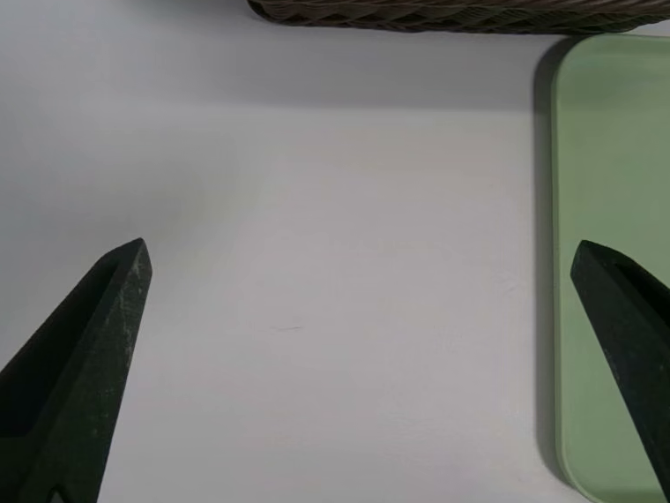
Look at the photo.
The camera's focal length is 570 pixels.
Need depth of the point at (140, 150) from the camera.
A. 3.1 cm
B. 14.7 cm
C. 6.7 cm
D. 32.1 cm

D.

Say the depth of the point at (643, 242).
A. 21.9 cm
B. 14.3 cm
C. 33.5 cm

C.

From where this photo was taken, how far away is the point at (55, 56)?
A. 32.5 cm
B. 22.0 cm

A.

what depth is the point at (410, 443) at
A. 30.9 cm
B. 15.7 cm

A.

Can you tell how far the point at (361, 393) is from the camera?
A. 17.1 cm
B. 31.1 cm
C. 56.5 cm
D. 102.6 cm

B.

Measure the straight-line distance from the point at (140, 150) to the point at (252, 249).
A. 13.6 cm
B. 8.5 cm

B.

